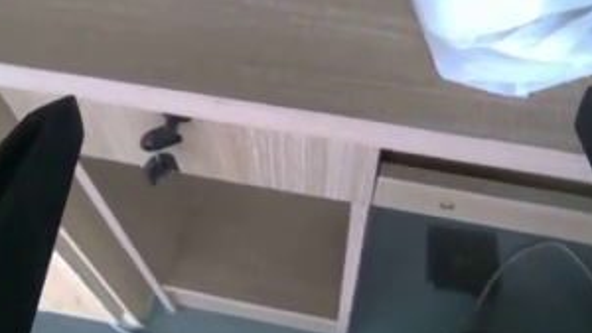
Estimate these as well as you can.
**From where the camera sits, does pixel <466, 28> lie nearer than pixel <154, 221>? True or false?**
true

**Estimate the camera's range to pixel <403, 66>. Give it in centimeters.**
Maybe 40.0 cm.

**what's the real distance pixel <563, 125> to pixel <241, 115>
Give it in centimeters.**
Approximately 19.0 cm.

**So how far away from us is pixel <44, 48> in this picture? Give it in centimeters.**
It's 40.7 cm away.

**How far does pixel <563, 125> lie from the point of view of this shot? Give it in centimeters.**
Roughly 38.1 cm from the viewpoint.

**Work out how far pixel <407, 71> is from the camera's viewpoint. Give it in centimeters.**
Its depth is about 39.8 cm.

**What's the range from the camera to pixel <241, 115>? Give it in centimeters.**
About 40.0 cm from the camera.

